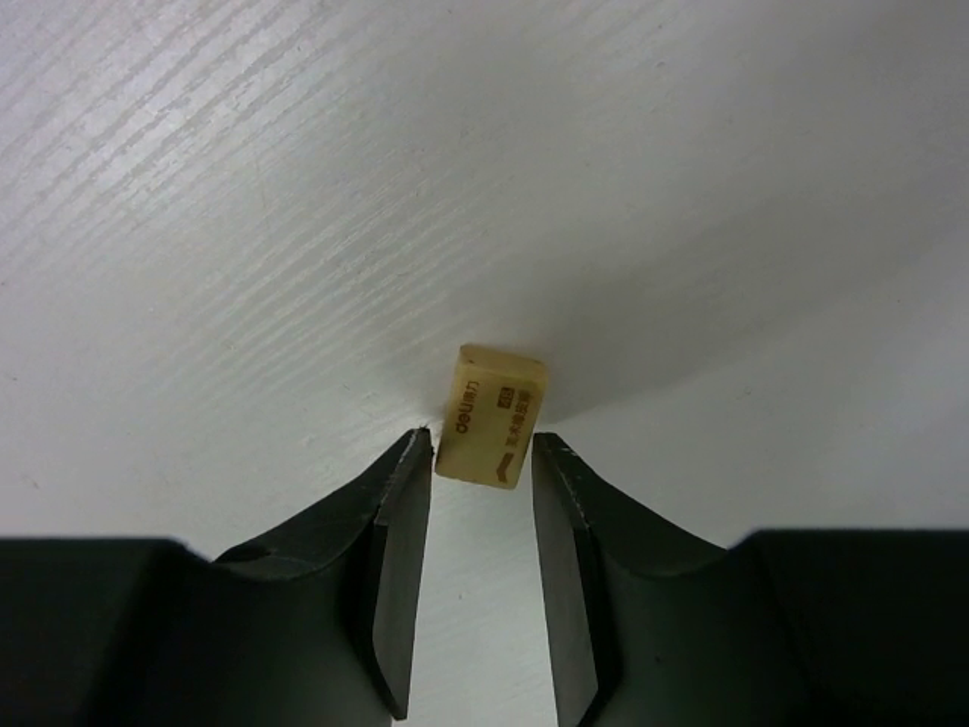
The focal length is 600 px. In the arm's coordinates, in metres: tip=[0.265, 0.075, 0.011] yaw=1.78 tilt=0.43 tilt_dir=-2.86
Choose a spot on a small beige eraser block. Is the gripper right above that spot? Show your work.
Small beige eraser block: pixel (500, 386)
Going straight down, the gripper lands at: (479, 444)
Gap right in the image ≈ 0.006 m
Gap up in the image ≈ 0.017 m
Image right, in the arm's axes = (cos(yaw), sin(yaw)) = (cos(1.78), sin(1.78)) = (-0.208, 0.978)
Image up, in the arm's axes = (-sin(yaw), cos(yaw)) = (-0.978, -0.208)
Move = gap right * image right + gap up * image up = 0.006 * (-0.208, 0.978) + 0.017 * (-0.978, -0.208) = (-0.018, 0.002) m
Goal = tip + move = (0.265, 0.075) + (-0.018, 0.002) = (0.247, 0.077) m
Distance to move = sqrt((-0.018)^2 + 0.002^2) = 0.018 m
Lined up (within 0.02 m)? 0.018 < 0.02, so yes
